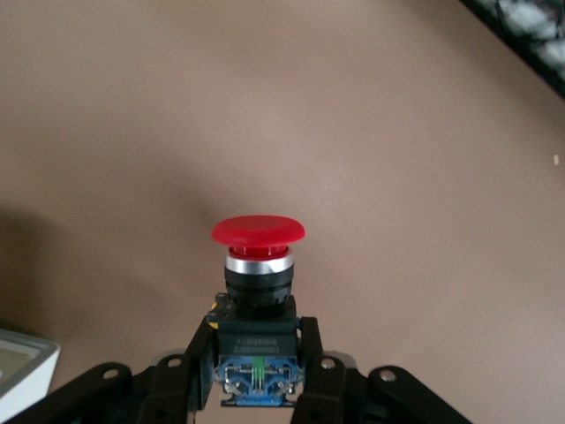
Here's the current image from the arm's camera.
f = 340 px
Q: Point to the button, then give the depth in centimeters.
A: (258, 291), 14 centimeters
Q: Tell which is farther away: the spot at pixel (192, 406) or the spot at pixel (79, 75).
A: spot at pixel (79, 75)
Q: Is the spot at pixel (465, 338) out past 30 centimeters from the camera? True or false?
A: True.
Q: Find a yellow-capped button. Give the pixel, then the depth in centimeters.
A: Not found.
